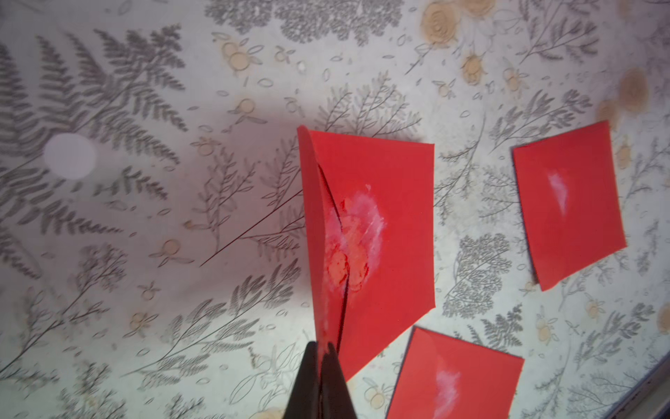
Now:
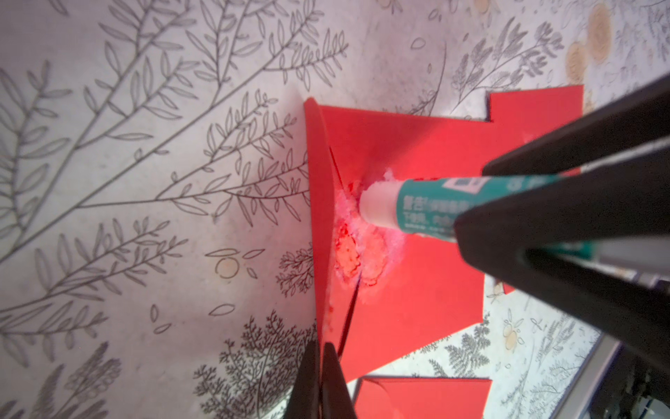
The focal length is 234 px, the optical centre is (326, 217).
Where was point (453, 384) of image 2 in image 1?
[489, 352]
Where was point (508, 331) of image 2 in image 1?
[541, 325]
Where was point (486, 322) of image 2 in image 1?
[518, 310]
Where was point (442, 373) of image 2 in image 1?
[478, 339]
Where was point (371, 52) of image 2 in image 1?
[434, 121]
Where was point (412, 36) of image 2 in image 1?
[461, 109]
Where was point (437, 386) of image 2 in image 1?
[475, 349]
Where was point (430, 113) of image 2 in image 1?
[473, 155]
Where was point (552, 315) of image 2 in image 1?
[591, 324]
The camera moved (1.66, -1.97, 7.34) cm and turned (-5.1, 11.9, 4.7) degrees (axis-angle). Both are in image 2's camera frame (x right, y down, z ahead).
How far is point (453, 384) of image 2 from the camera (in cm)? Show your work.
In image 1: (489, 352)
Lens distortion: small, but non-square pixels can throw off triangulation
Estimated depth ≈ 13.3 cm
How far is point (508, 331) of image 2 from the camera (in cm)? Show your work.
In image 1: (541, 325)
Lens distortion: small, but non-square pixels can throw off triangulation
Estimated depth ≈ 15.1 cm
